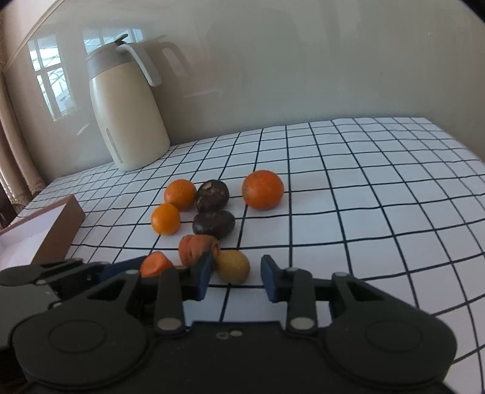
> Would the orange fruit at x=263, y=189 go between two walls 2 cm apart? Write 1 for yes and 0 for no.
0
> Which object has the greater depth, the orange fruit at x=263, y=189 or the cream thermos jug at x=120, y=68?
the cream thermos jug
> Distance from the cream thermos jug at x=120, y=68 to the orange fruit at x=263, y=189?
36.3 cm
